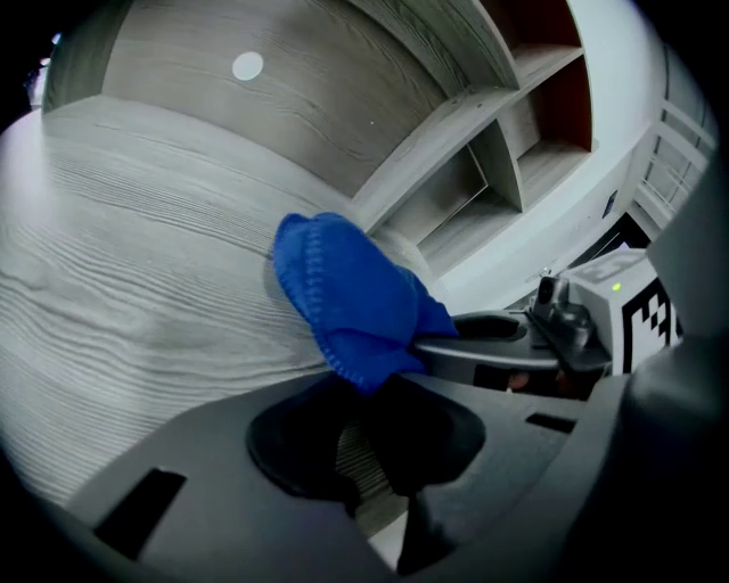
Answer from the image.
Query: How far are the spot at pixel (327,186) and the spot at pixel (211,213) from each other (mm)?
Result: Estimated: 242 millimeters.
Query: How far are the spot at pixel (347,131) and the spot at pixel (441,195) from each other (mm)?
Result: Estimated: 263 millimeters.
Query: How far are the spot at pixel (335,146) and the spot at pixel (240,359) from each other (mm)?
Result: Estimated: 346 millimeters.
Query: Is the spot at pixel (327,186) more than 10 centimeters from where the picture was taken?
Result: yes
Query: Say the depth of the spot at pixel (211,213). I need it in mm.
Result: It's roughly 101 millimeters from the lens.
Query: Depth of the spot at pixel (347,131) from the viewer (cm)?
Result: Around 23.8 centimeters.
